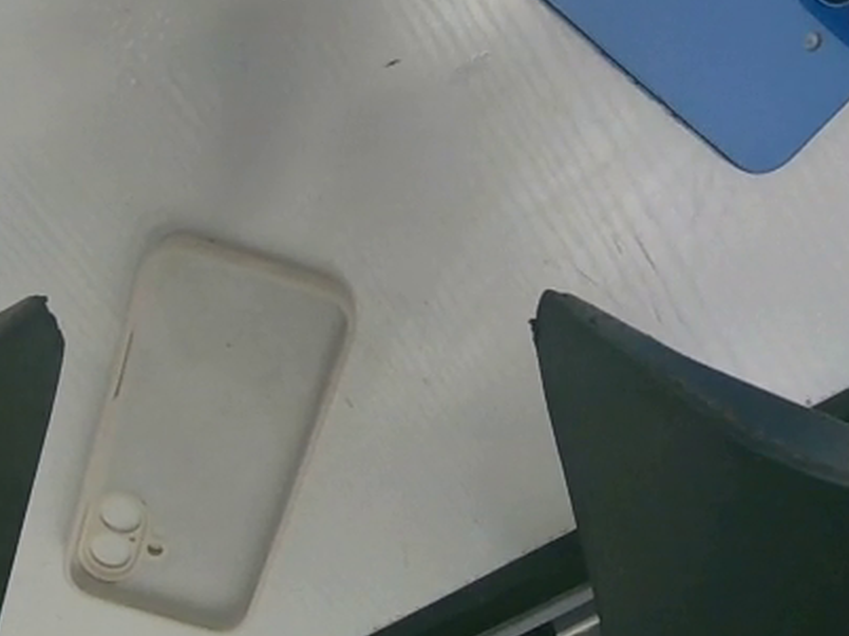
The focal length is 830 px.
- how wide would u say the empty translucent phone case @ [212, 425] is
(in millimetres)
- 75 mm
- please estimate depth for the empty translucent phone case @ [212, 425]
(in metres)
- 0.298 m
